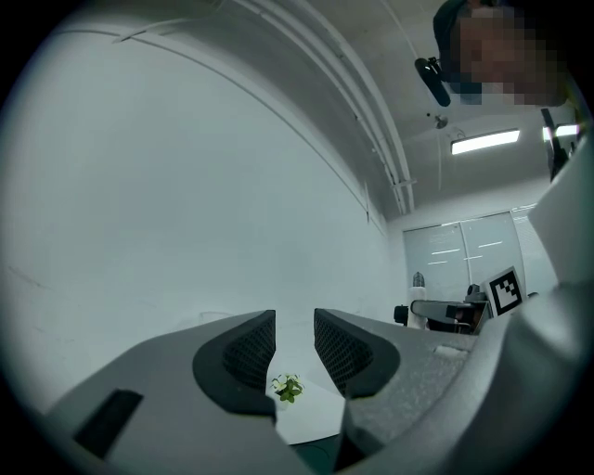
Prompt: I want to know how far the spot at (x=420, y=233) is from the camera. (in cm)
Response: 222.3

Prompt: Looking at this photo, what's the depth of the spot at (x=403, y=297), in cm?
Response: 207.0

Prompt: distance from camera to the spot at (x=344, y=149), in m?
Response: 1.568

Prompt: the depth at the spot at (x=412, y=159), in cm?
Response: 217.7

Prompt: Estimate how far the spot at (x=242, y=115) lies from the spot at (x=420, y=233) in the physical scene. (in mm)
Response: 3206

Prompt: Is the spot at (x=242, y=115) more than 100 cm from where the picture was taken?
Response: No

